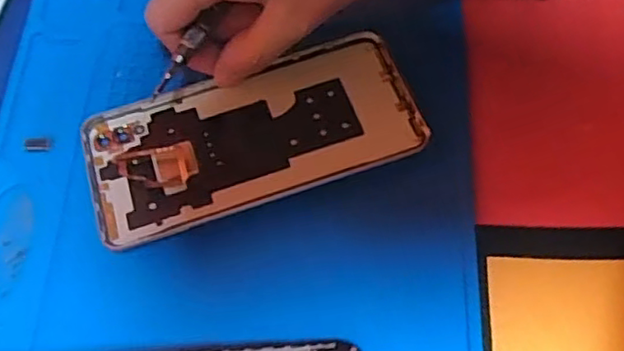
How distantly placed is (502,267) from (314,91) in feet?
0.397

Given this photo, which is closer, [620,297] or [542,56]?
[620,297]

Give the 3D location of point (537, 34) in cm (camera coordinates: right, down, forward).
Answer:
(11.6, -7.2, 32.2)

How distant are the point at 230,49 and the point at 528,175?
0.488 feet

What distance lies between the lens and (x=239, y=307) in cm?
27.0

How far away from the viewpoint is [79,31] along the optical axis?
0.331m

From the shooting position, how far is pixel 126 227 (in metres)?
0.279

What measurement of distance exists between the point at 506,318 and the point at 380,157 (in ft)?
0.289

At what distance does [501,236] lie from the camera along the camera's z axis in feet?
0.918

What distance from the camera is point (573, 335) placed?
26.2 centimetres

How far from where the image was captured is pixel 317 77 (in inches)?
12.38

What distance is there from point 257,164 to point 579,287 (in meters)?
0.151

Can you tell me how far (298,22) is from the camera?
0.878ft

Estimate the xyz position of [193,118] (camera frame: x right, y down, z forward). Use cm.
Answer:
(-5.8, -2.8, 30.6)

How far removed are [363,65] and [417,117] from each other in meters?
0.043

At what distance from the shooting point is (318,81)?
0.313 metres

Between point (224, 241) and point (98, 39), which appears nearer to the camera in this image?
point (224, 241)

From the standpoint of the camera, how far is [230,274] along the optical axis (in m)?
0.272

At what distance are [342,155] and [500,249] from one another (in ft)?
0.268

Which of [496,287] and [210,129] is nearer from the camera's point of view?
[496,287]

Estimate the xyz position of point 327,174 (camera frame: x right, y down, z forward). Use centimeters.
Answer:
(0.7, -0.1, 28.3)
